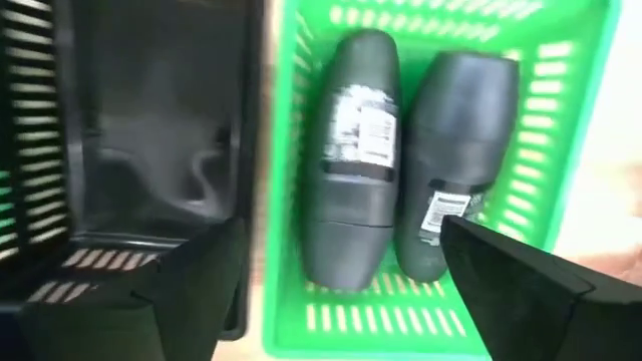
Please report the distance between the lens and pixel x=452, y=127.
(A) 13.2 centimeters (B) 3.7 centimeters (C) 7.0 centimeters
(A) 13.2 centimeters
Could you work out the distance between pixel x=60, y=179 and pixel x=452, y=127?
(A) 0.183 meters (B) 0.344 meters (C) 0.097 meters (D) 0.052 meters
(A) 0.183 meters
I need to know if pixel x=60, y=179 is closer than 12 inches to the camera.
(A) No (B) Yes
(B) Yes
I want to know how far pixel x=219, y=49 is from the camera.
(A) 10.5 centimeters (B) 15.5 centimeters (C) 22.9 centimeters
(B) 15.5 centimeters
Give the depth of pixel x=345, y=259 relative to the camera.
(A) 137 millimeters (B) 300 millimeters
(A) 137 millimeters
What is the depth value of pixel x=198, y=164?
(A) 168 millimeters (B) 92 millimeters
(A) 168 millimeters
